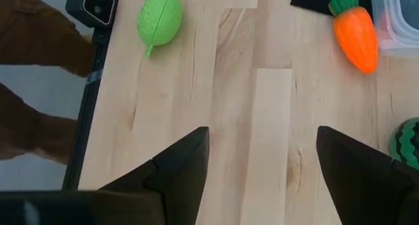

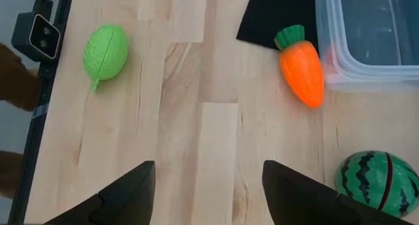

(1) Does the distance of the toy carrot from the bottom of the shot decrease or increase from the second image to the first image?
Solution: Increase.
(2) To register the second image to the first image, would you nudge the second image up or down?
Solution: Up.
